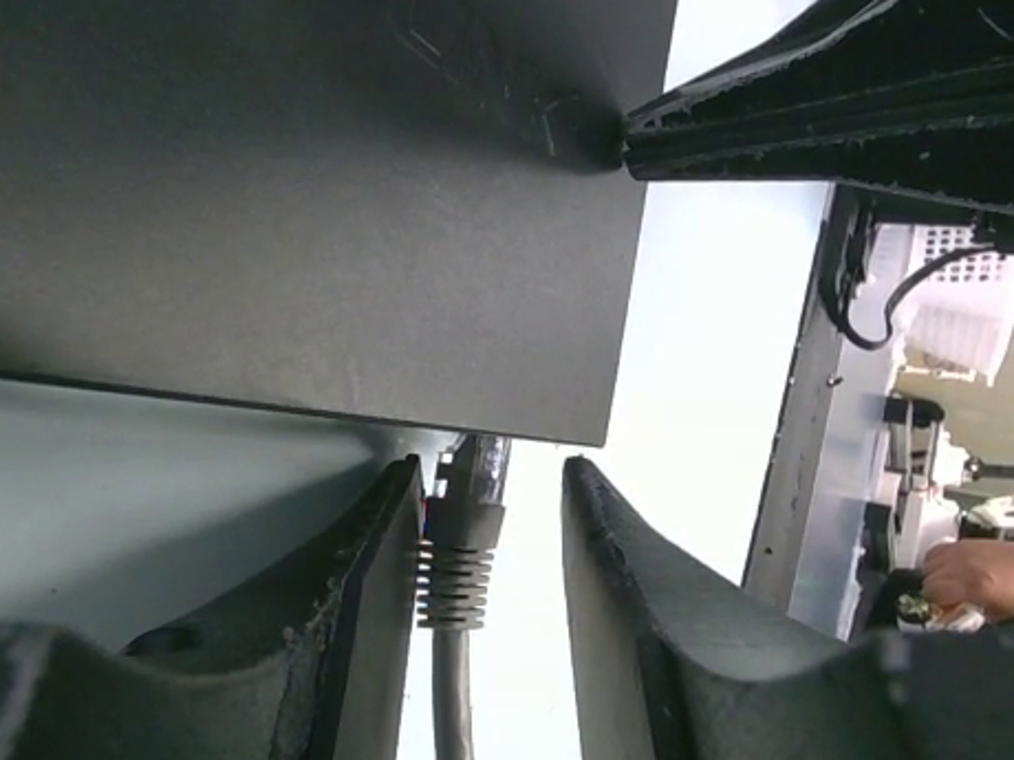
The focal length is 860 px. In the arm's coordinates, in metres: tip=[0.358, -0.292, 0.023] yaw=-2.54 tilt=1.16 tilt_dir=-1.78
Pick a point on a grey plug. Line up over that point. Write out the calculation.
Grey plug: at (468, 518)
Spot straight below the gripper: (484, 483)
Error right in the picture ≈ -0.004 m
Error up in the picture ≈ -0.006 m
Picture right, in the arm's axes = (cos(yaw), sin(yaw)) = (cos(-2.54), sin(-2.54)) = (-0.824, -0.566)
Picture up, in the arm's axes = (-sin(yaw), cos(yaw)) = (0.566, -0.824)
Move = error right × picture right + error up × picture up = -0.004 × (-0.824, -0.566) + (-0.006) × (0.566, -0.824) = (0.000, 0.007) m
Goal = tip + move = (0.358, -0.292) + (0.000, 0.007) = (0.358, -0.285) m
Distance to move = √(0.000² + 0.007²) = 0.007 m
Lined up before moving (within 0.02 m)? 0.007 < 0.02, so yes
